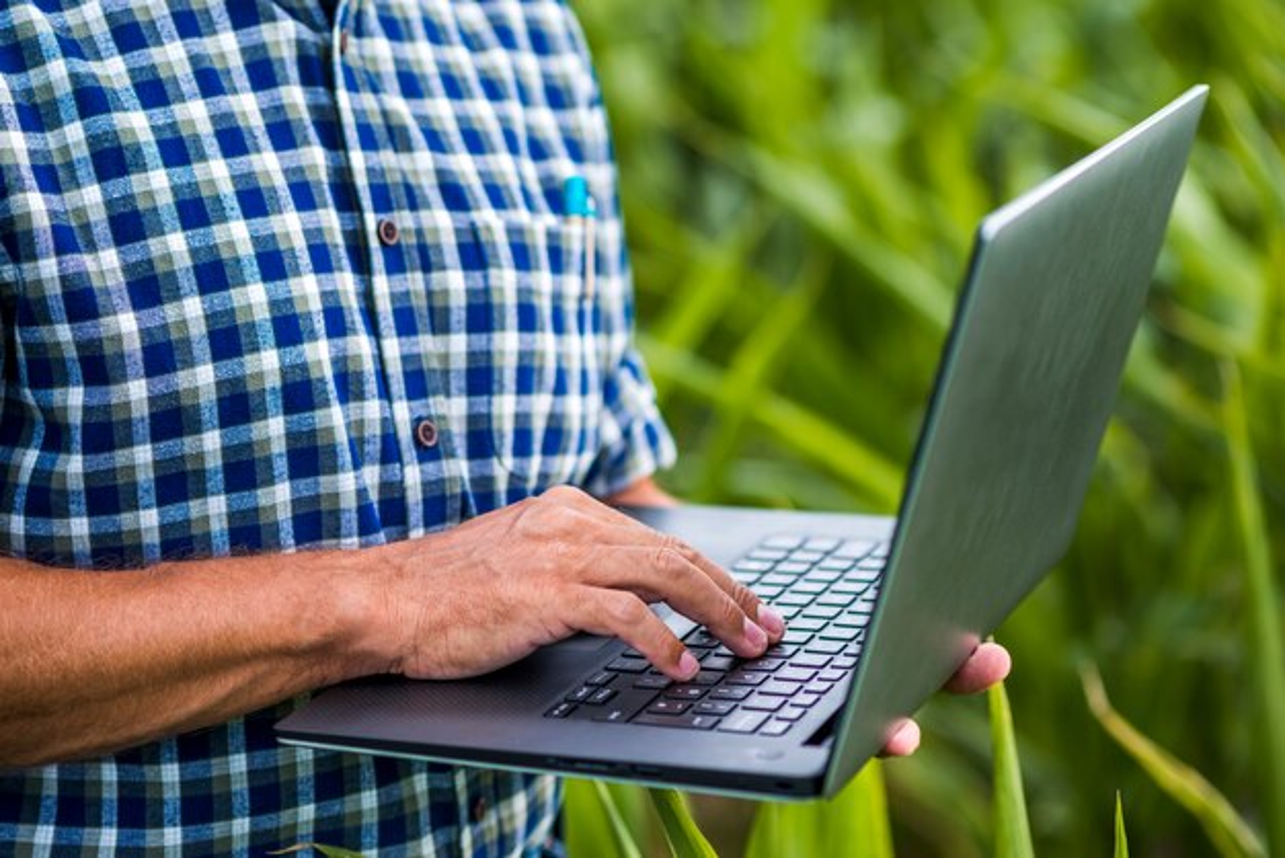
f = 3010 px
How far away does the spot at pixel (487, 405) sit from the point where this was shot in feet? Leave out the unit.
4.7
Is the laptop keyboard located at (766, 680) in excess of 10 ft from the lens?
No
which of the blue pen in pocket located at (583, 222) and the silver laptop lid located at (1017, 413) does the camera see from farther away
blue pen in pocket
Not the pixel distance, the real one: how far is the blue pen in pocket located at (583, 222) from the silver laptop lid located at (1017, 413) in feet? Leave out the unit.
1.3
Next, the distance between the spot at pixel (750, 649) and the spot at pixel (487, 405). [feet] Leave out the unit.
0.7
From this vantage point, how far off is the spot at pixel (224, 70) in feet? Leave out the unit.
4.4
So how far away from us is the spot at pixel (750, 649) in this picture in feet? Leave out the unit.
4.2
